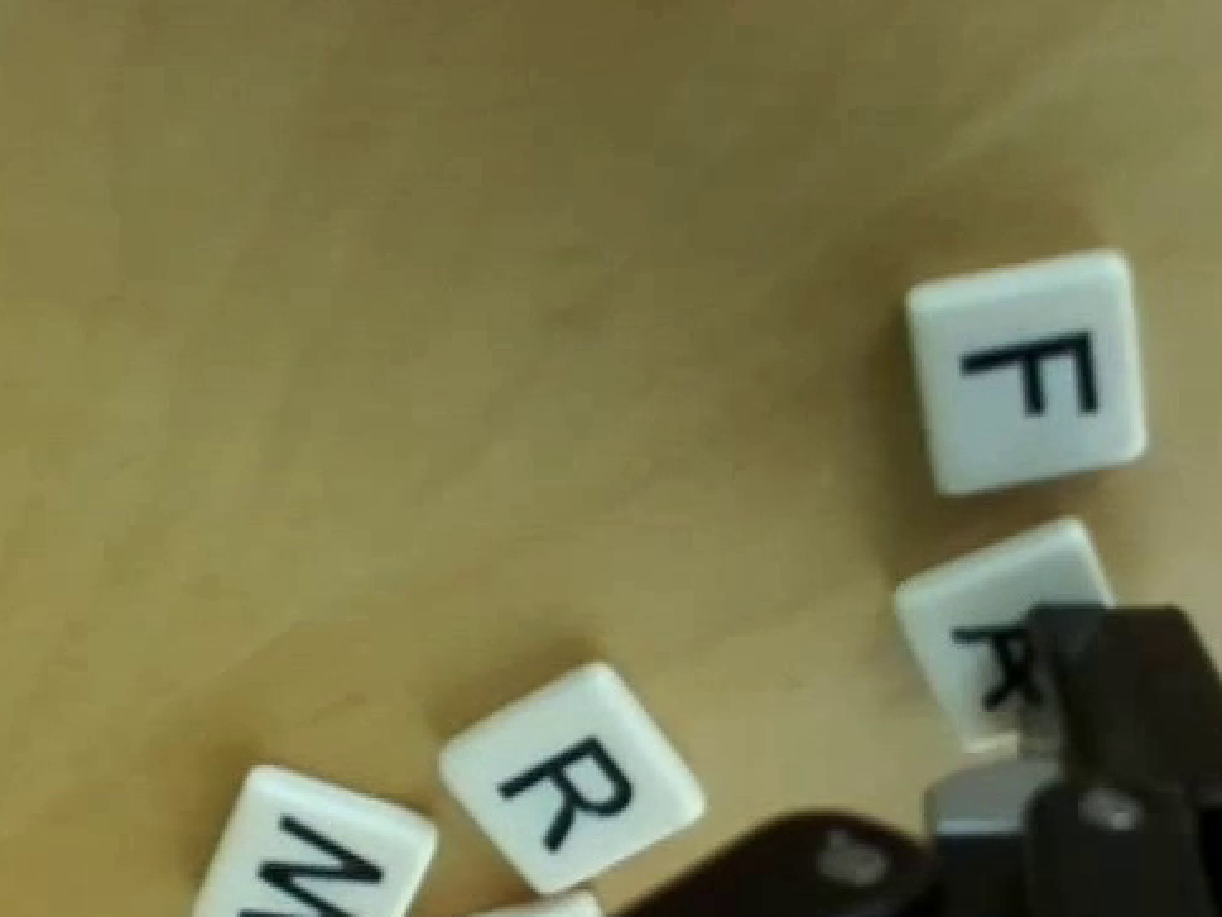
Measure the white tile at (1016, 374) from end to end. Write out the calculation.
Real size ≈ 1.9 cm
Opposite edges: (921, 392), (1139, 352)
Size in the image = √((1139 - 921)² + (392 - 352)²) = 222 px
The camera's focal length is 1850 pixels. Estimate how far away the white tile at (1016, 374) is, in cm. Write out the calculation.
Distance = focal length × real size / size in the image = 1850 × 1.9 / 222 = 15.8 cm
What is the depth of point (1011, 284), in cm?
15.2
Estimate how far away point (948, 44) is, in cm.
14.6
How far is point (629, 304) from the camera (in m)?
0.154
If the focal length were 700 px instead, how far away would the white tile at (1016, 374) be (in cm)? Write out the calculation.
Distance = focal length × real size / size in the image = 700 × 1.9 / 222 = 6.0 cm
